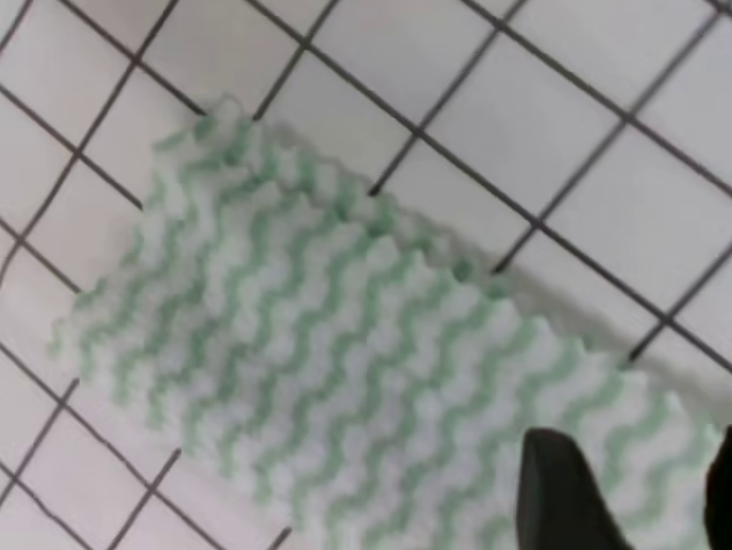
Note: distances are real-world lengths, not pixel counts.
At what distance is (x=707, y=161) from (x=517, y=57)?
6.5cm

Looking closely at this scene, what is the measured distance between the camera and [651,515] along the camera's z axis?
223 millimetres

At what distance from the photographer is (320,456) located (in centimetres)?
24.7

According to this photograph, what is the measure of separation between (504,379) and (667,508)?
0.063 m

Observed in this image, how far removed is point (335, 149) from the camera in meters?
0.242

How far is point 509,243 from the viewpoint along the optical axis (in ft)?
0.754

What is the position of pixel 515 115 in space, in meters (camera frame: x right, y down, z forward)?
(0.047, -0.051, 0.227)

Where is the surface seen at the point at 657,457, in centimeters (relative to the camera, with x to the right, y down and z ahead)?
(9.1, 5.7, 22.1)

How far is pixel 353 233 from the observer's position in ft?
0.779

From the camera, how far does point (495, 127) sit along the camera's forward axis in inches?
9.00

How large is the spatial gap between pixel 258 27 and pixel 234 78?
1.9cm

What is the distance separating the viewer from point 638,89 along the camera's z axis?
0.217m

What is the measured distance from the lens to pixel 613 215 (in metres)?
0.221

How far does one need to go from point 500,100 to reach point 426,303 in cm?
6.9

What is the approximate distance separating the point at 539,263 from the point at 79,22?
0.189 m

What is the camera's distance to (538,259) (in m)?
0.228

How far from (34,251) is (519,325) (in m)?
0.189

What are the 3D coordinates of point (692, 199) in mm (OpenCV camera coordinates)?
(98, -22, 216)
